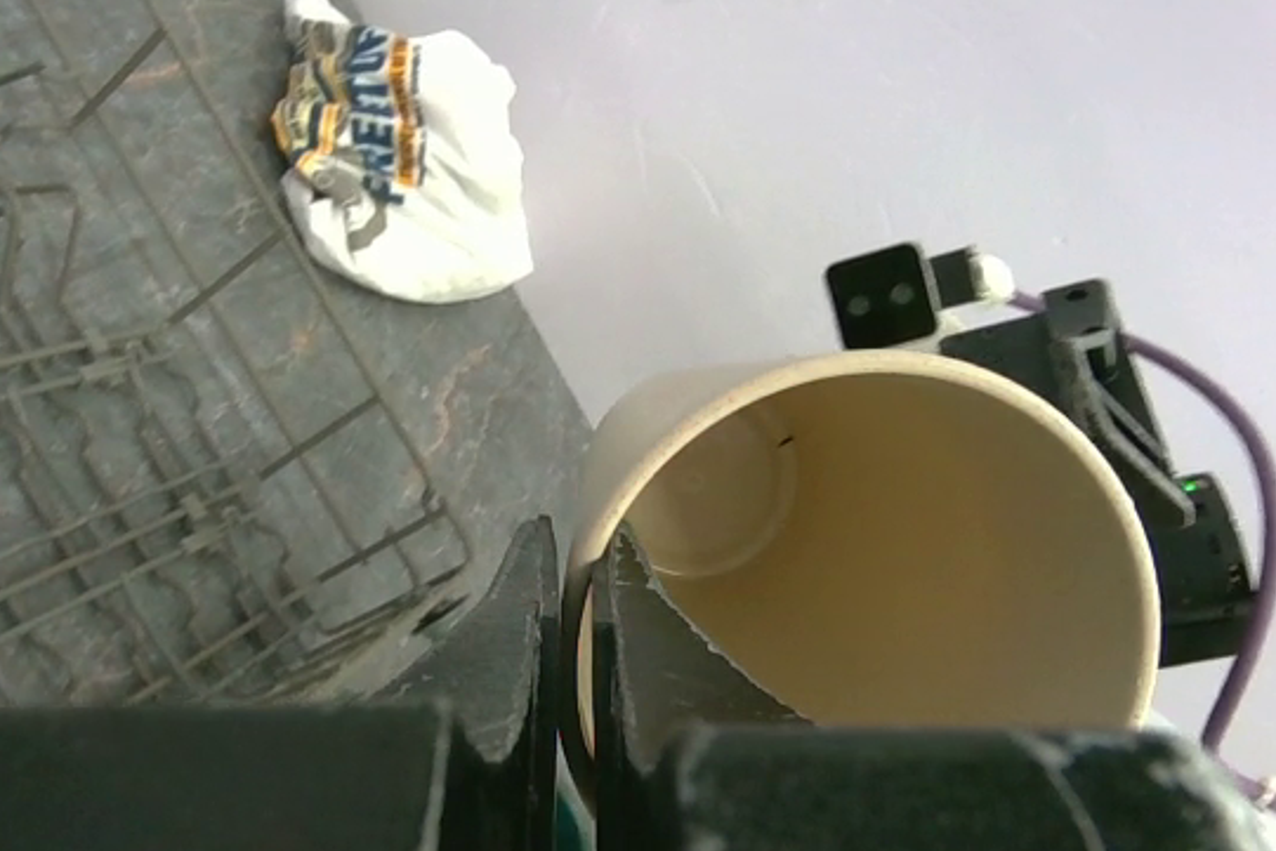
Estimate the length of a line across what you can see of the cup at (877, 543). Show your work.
True span ≈ 8.2 cm
Endpoints: (569, 556), (1144, 533)
Apparent span = √((1144 − 569)² + (556 − 533)²) = 575 px
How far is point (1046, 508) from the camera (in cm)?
14.5
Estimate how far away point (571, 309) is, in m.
0.796
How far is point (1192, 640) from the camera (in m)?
0.347
